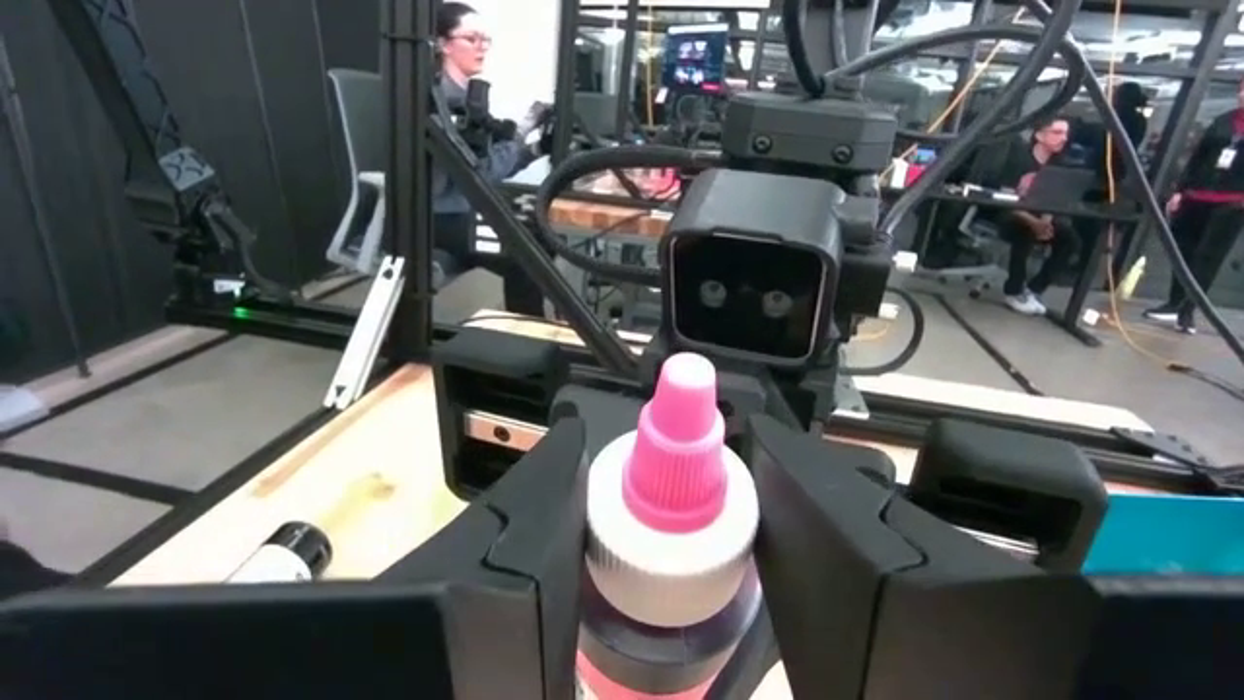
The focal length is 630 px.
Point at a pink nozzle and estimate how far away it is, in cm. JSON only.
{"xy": [675, 469], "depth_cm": 8.4}
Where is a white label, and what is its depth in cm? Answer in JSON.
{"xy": [275, 564], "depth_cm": 31.5}
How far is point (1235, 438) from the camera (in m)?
2.60
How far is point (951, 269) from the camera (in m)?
4.25
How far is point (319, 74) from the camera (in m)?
3.12
